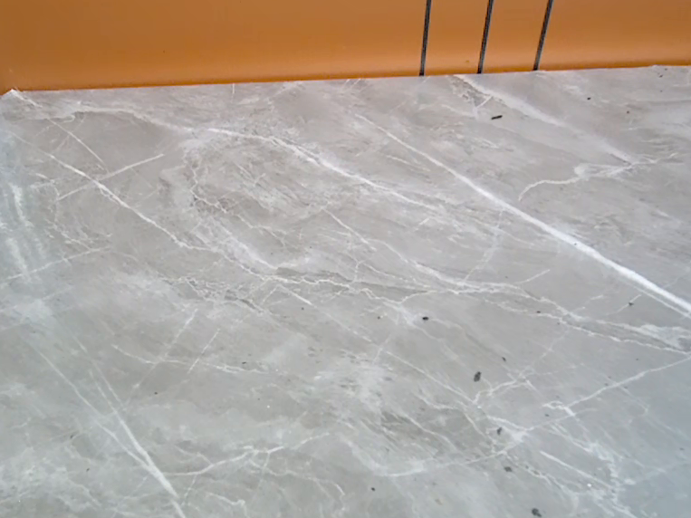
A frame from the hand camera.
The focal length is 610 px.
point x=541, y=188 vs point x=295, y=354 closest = point x=295, y=354
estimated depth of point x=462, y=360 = 24 centimetres
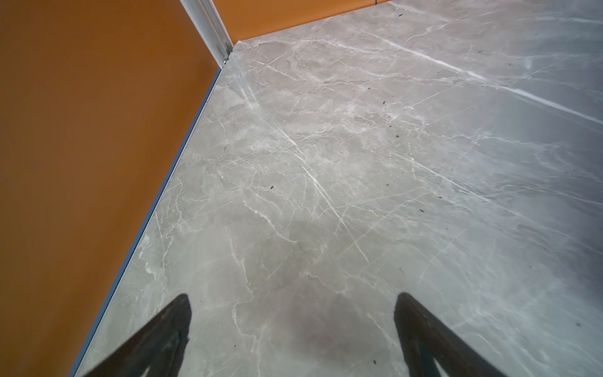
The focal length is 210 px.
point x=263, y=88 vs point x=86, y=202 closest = point x=86, y=202
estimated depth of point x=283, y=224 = 22 centimetres
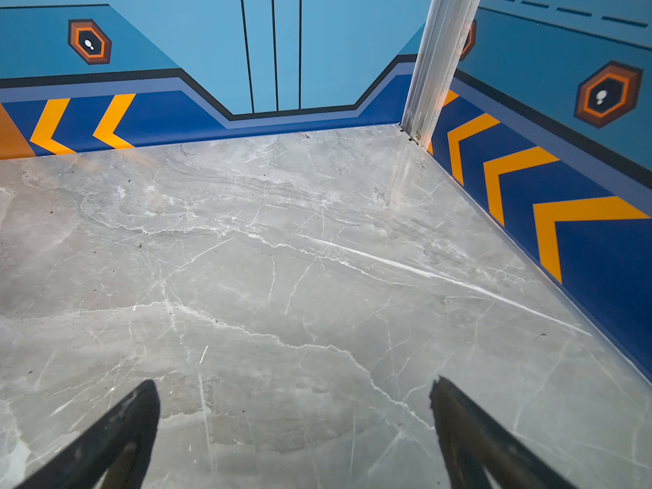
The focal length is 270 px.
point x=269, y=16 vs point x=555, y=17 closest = point x=555, y=17
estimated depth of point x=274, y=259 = 24 centimetres
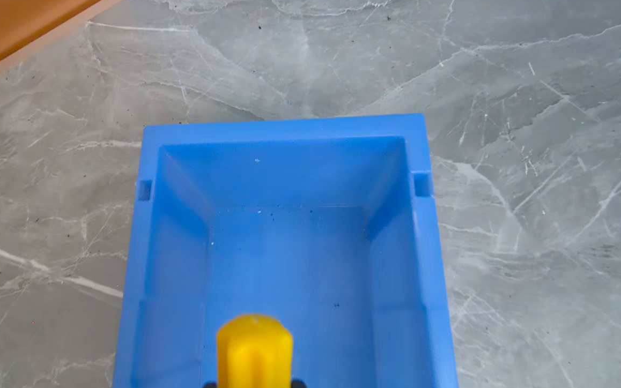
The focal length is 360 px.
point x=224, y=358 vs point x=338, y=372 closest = point x=224, y=358
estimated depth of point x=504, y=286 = 28 centimetres
